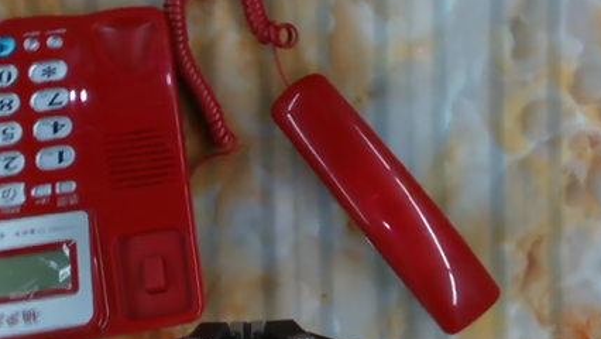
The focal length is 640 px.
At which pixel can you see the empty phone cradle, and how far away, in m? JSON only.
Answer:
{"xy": [141, 167], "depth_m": 0.395}

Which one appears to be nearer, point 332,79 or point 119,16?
point 119,16

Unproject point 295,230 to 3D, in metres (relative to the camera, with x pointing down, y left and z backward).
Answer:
(0.043, 0.003, -0.448)

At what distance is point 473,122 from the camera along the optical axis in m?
0.458

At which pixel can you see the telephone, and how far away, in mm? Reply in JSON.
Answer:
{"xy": [55, 174], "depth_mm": 386}

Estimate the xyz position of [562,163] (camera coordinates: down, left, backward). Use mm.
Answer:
(-4, -183, -465)

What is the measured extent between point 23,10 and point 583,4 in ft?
1.277

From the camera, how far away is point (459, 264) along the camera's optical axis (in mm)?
428

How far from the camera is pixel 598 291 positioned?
470 millimetres

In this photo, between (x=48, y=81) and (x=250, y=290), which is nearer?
(x=48, y=81)

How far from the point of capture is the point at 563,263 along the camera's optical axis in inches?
18.38

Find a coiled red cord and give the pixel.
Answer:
(181, 30)

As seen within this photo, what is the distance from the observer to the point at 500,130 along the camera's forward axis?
46.0 centimetres

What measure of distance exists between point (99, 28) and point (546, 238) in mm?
339

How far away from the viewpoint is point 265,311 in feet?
1.465

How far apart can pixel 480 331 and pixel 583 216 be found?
10.8 centimetres

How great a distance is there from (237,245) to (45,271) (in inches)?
5.12

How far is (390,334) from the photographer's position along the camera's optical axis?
45.6cm

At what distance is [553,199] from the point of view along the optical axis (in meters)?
0.465

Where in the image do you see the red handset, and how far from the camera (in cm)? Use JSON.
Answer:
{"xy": [380, 199], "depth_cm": 42.0}
